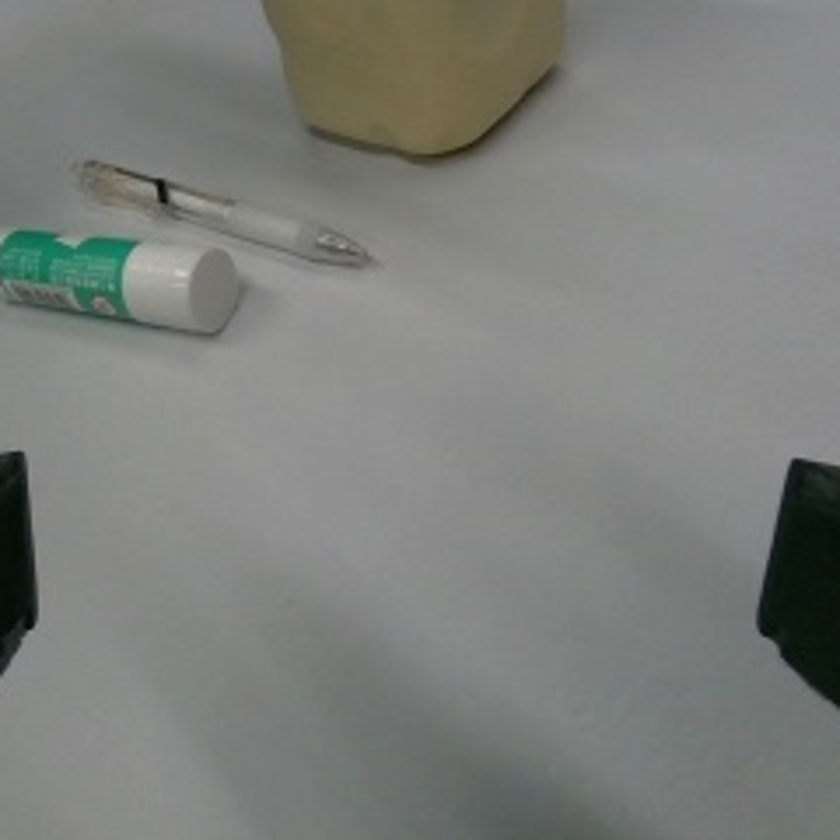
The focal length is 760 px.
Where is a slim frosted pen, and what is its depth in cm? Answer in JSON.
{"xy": [113, 183], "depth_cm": 29.4}
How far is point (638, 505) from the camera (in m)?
0.167
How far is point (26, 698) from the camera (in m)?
0.180
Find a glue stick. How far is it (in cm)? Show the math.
Pixel: (155, 285)
Edge pixels: (99, 313), (108, 240)
Apparent size = sqrt((108 - 99)^2 + (313 - 240)^2) = 74 px
Physical size ≈ 2.3 cm
Depth = focal length * physical size / apparent size = 760 * 2.3 / 74 = 23.6 cm
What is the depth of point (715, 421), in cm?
17.4
